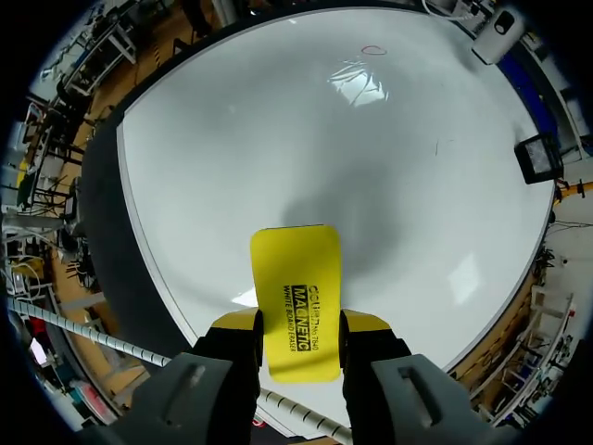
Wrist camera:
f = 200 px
the surface at <328, 356> camera distance - 94 mm
closer to camera (the surface at <226, 190> vs the surface at <264, 330>) - The surface at <264, 330>
foreground pick, the surface at <321, 360> vs the surface at <351, 259> - The surface at <321, 360>
depth at the surface at <391, 201> - 165 mm
the surface at <328, 356> to the surface at <391, 201> dist - 138 mm
the surface at <287, 394> camera depth - 161 mm
